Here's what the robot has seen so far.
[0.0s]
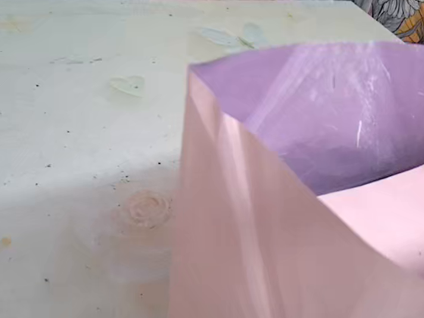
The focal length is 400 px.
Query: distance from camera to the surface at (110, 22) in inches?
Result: 21
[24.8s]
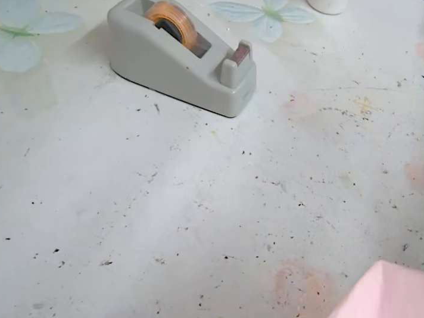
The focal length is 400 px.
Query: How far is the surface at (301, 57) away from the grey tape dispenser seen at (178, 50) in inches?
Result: 5
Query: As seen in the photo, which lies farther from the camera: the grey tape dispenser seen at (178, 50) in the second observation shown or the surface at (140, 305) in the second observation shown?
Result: grey tape dispenser seen at (178, 50) in the second observation shown
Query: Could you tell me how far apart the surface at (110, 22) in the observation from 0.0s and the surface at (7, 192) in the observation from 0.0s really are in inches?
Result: 11
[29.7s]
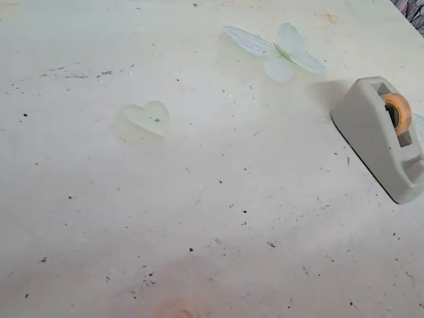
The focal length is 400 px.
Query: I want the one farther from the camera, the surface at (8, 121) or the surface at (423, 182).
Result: surface at (423, 182)
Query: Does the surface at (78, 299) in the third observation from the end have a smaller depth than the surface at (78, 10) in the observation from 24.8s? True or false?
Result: true
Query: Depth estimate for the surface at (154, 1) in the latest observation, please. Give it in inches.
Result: 17
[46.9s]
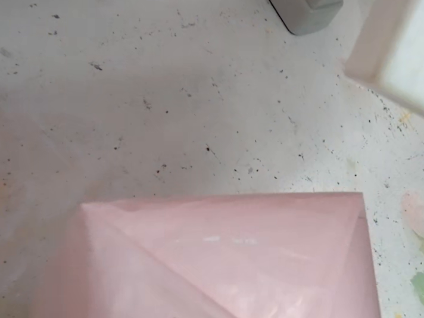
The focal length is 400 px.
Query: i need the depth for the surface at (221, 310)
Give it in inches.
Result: 4
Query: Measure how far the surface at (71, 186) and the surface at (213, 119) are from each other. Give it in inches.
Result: 4
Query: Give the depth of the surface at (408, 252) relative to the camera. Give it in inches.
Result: 12
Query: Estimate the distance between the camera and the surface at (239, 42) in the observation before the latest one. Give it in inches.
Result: 17
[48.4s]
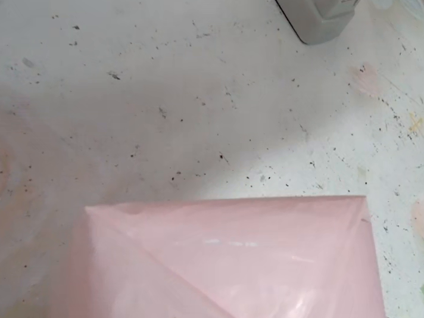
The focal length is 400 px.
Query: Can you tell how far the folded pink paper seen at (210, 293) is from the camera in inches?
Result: 4
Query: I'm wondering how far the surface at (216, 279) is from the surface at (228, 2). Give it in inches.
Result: 10
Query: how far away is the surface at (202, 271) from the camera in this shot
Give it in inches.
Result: 4
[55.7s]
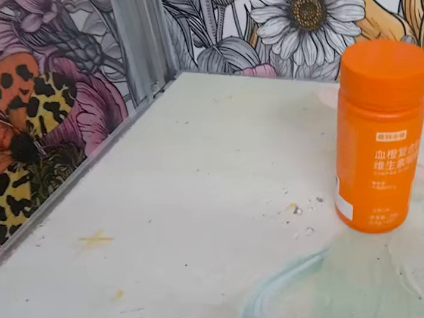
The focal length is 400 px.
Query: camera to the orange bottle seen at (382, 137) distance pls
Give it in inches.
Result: 8
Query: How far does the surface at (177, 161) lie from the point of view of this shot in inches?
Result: 14
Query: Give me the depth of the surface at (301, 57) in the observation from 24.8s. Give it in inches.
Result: 16
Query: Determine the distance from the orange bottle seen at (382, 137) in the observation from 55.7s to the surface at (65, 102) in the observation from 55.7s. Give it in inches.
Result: 13
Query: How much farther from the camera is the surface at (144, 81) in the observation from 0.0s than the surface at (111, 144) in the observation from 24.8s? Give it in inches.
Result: 5
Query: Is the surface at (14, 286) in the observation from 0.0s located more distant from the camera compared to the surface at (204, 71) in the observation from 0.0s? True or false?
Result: true
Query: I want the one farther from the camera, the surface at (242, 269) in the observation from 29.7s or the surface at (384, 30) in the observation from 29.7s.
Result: surface at (384, 30) in the observation from 29.7s
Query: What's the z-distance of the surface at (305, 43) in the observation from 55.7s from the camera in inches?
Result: 18
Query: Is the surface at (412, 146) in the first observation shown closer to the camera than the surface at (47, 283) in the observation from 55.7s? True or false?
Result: true
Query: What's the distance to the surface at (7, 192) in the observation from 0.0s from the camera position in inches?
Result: 13
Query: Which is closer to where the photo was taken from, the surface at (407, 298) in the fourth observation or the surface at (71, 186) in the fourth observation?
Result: surface at (71, 186) in the fourth observation
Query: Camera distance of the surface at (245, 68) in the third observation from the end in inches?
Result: 12
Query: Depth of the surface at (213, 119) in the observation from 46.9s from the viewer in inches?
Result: 11
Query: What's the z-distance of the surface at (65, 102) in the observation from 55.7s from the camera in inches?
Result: 17
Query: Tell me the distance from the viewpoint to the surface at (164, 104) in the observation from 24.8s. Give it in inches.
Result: 14
